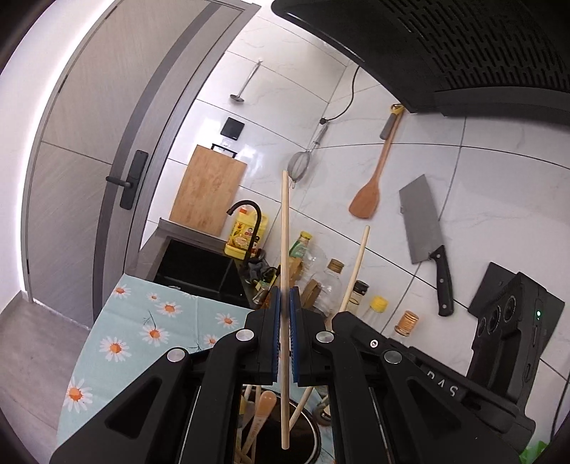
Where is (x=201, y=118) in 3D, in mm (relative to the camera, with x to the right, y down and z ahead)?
(-380, -538, 832)

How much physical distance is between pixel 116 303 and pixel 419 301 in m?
0.62

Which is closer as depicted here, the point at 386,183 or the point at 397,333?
the point at 397,333

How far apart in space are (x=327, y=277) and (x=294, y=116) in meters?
0.83

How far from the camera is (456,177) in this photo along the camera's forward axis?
33.5 centimetres

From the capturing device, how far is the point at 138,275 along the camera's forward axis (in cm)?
50.9

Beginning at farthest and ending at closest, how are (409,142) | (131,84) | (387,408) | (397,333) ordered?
1. (131,84)
2. (409,142)
3. (397,333)
4. (387,408)

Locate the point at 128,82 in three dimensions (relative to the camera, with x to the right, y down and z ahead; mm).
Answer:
(-758, -745, 641)

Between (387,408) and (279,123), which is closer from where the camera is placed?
(387,408)

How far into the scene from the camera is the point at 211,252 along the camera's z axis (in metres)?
0.95

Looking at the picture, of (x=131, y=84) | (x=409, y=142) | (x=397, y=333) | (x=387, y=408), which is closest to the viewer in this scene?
(x=387, y=408)

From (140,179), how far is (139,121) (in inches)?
11.03

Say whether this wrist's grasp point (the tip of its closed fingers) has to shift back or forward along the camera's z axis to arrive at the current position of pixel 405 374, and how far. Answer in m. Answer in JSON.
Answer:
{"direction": "back", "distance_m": 0.075}

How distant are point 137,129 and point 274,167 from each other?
27.72 inches

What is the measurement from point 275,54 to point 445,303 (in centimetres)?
120.7

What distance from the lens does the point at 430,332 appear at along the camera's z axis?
303 mm

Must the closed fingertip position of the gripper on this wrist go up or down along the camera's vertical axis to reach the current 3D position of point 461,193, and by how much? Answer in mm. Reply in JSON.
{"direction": "up", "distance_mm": 121}

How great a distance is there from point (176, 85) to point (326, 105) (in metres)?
0.76

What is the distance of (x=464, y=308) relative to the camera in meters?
0.26

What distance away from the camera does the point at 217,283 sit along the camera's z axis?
1.00 meters

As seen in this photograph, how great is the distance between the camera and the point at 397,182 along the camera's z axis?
481 millimetres

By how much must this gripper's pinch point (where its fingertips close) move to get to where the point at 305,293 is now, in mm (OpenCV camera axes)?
(43, 89, 356)

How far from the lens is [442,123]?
0.38 m

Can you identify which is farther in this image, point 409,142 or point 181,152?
point 181,152

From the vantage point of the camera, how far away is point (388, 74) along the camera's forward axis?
364 mm

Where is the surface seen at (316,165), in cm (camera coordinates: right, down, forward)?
(12.8, -30.7, 88.7)

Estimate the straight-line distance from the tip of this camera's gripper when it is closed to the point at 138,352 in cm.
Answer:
35.3
